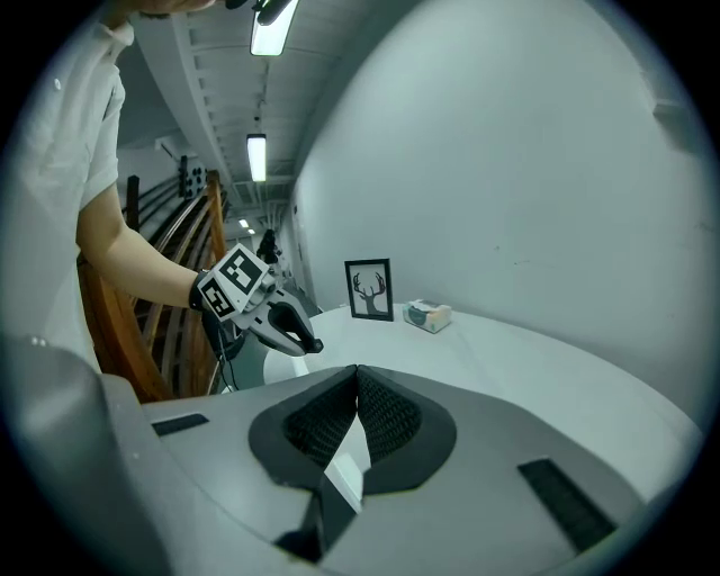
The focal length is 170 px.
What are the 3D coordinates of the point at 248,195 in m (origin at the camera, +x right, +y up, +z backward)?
(-2.404, 1.960, -3.041)

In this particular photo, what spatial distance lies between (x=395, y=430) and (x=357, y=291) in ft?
1.650

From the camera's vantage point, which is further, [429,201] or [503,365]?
[429,201]

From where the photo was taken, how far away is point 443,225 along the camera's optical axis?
0.550 m

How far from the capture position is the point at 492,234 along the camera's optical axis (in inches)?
16.14

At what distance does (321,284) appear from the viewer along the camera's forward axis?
7.270 feet

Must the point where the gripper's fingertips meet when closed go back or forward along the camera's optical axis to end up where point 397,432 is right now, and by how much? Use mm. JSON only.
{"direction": "back", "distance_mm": 38}

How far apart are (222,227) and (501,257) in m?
2.829

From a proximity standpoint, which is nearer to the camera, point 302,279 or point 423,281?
point 423,281

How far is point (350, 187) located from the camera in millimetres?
1056

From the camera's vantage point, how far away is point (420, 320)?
46.3 cm

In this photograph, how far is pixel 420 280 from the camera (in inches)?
27.79

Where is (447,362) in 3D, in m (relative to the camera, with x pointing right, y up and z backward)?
(0.187, -0.164, -0.321)

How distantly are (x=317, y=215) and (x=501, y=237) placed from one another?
5.769 ft

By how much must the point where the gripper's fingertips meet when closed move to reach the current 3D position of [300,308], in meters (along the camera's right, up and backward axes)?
(-0.100, 0.010, -0.196)

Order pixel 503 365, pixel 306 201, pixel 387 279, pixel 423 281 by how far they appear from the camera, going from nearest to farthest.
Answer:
pixel 503 365, pixel 387 279, pixel 423 281, pixel 306 201

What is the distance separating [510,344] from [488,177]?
17.97 inches

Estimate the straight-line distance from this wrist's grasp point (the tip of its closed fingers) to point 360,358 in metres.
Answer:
0.299

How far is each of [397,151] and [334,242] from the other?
38.15 inches

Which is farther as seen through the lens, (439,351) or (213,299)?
(439,351)

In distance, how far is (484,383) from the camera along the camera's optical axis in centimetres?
24.5

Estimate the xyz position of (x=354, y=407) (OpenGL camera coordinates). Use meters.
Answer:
(-0.003, -0.081, -0.099)

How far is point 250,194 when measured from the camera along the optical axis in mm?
2938

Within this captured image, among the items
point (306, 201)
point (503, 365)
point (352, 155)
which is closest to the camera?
point (503, 365)

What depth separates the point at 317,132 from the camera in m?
1.346

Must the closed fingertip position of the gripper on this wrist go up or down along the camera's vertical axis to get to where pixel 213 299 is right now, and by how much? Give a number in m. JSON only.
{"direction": "up", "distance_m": 0.034}

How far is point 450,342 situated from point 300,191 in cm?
267.5
